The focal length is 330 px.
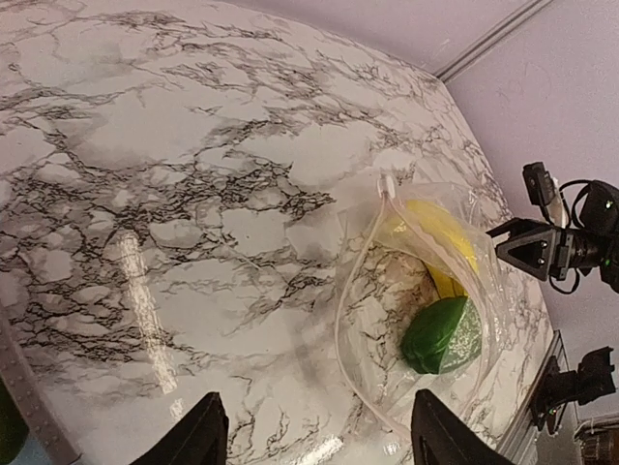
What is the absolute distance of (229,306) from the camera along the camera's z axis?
226 millimetres

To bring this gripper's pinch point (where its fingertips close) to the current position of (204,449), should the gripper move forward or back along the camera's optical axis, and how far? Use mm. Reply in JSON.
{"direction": "back", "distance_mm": 20}

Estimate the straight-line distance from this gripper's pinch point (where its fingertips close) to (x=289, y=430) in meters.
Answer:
0.15

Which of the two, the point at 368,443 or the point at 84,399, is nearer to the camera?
the point at 84,399

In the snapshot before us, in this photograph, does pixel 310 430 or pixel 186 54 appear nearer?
pixel 310 430

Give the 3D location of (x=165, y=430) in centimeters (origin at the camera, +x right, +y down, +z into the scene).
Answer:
(-9.4, 12.0, 16.6)

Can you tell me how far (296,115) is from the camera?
1.135 feet

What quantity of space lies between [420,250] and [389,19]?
48.5 cm

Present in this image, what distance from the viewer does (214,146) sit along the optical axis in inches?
10.57

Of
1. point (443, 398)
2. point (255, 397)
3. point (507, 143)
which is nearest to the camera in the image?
point (255, 397)

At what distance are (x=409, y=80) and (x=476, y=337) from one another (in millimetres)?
513

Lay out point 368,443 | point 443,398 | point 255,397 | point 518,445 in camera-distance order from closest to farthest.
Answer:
point 255,397
point 368,443
point 443,398
point 518,445

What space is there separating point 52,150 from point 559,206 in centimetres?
52.9

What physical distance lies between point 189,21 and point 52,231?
0.947ft

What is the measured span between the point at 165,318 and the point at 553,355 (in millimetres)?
769

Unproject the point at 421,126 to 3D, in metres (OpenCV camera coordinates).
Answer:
(0.186, -0.198, 0.532)

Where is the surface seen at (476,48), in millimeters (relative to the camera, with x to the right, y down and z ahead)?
(409, -483, 667)

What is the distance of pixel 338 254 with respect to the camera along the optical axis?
304mm

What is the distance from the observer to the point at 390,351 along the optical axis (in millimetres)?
296

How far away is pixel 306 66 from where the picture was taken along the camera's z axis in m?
0.40

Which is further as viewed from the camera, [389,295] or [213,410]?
[389,295]

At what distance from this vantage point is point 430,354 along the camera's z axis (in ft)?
0.93

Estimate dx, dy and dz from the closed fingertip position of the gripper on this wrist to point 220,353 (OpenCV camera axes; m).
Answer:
(-0.067, 0.025, 0.115)

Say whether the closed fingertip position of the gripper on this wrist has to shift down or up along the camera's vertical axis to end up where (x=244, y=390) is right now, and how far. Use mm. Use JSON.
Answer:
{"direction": "down", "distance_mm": 52}

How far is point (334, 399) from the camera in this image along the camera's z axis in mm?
243

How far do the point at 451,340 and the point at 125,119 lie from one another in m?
0.36

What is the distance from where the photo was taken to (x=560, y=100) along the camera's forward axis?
56.1cm
